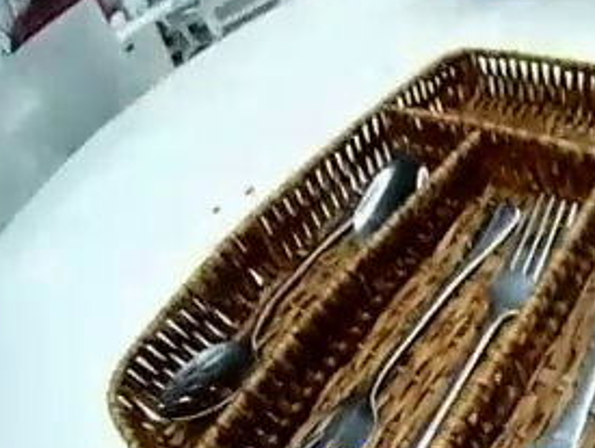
Looking at the point at <570, 66> and the point at <187, 271>, the one further back is the point at <187, 271>.
The depth of the round white counter at pixel <85, 379> is 32 centimeters.
distance from the round white counter at pixel <85, 379> to the point at <297, 433> is roughly 21 centimeters
